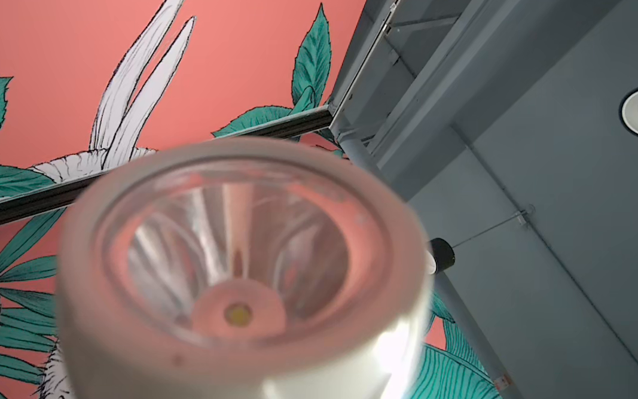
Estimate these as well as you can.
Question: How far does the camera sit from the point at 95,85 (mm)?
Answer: About 598 millimeters.

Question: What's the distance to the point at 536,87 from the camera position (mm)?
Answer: About 2748 millimeters.

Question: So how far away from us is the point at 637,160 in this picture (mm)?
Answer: About 2482 millimeters.

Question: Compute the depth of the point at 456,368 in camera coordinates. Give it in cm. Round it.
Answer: About 88 centimeters.

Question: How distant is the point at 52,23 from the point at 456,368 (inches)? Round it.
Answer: About 36 inches.

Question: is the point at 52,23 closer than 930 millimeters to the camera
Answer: Yes.

